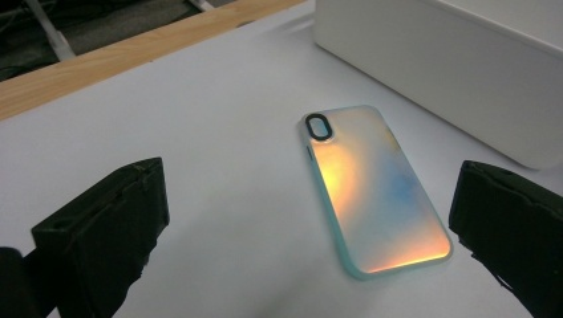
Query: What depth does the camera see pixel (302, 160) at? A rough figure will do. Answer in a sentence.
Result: Along the camera's viewing axis, pixel (302, 160) is 24 cm out.
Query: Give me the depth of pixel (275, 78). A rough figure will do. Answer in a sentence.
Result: From the look of it, pixel (275, 78) is 30 cm from the camera.
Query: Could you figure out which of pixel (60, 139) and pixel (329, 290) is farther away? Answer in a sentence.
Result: Of pixel (60, 139) and pixel (329, 290), the one farther from the camera is pixel (60, 139).
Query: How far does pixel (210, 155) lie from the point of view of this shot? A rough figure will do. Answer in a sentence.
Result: Pixel (210, 155) lies at roughly 24 cm from the camera.
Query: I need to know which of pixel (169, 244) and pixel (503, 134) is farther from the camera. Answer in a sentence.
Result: Between pixel (169, 244) and pixel (503, 134), the one lying at greater depth is pixel (503, 134).
